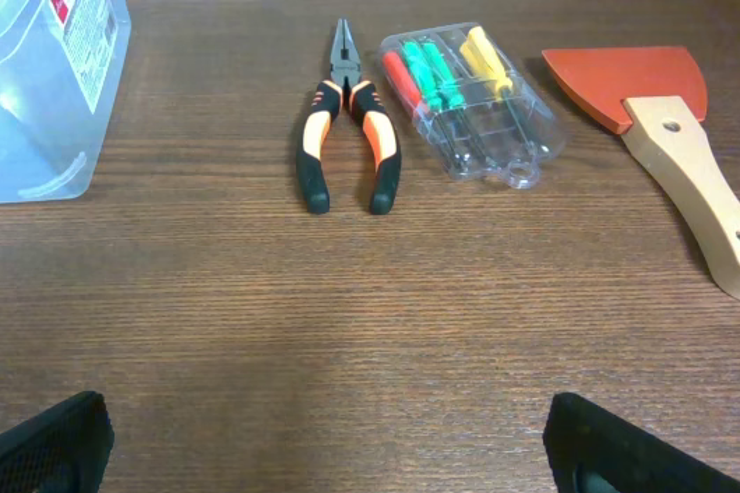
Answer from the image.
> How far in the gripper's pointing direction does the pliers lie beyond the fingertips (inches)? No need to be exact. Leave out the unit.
9
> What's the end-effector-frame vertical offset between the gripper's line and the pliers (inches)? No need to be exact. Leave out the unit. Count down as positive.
-2
